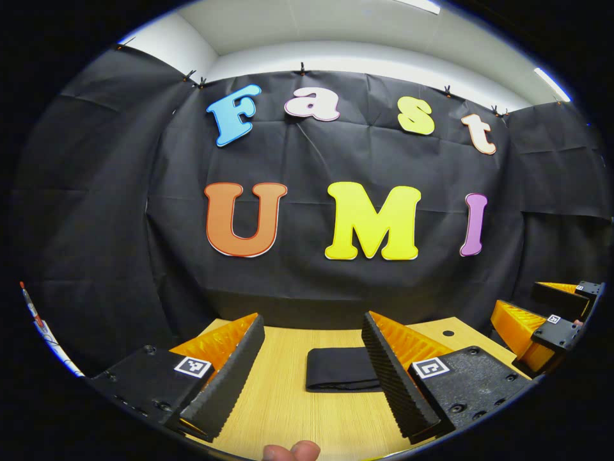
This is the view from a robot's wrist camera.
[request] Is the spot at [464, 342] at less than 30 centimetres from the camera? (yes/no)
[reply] no
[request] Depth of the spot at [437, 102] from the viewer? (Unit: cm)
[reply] 63.4
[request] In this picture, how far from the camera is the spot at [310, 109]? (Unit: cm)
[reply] 68.8
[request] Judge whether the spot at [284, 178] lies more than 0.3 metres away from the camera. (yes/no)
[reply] yes
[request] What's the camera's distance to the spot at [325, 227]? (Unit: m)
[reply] 0.694
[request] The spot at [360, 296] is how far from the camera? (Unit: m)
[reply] 0.690
